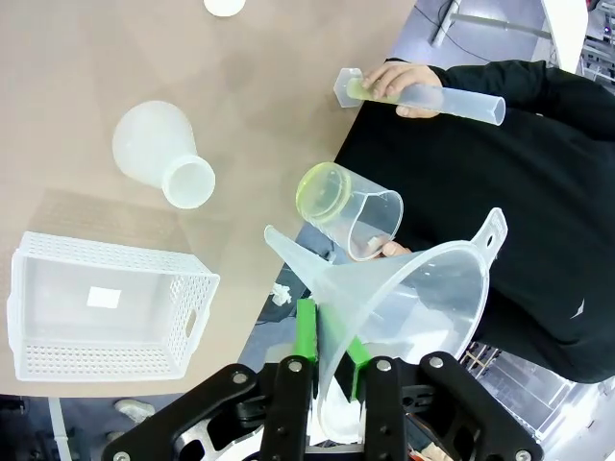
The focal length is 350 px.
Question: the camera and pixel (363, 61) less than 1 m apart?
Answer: yes

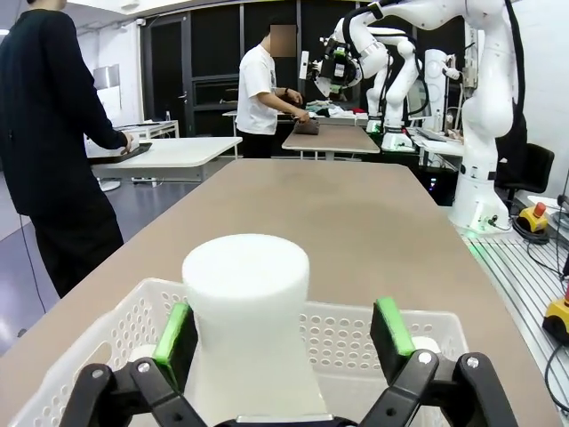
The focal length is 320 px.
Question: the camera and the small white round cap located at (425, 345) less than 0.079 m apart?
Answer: no

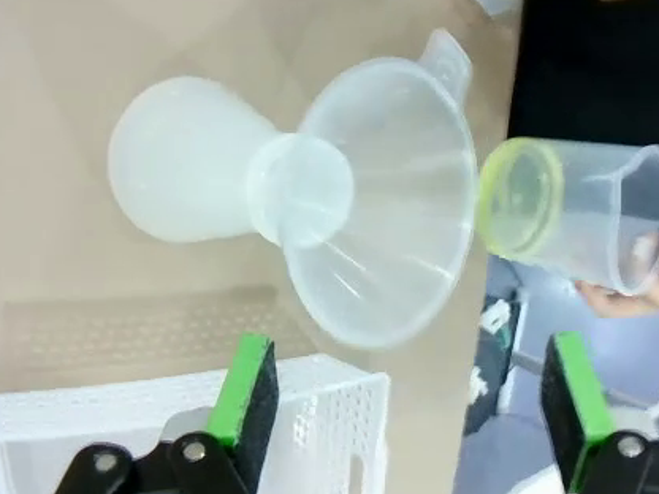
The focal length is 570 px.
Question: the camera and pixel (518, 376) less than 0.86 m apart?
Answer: no

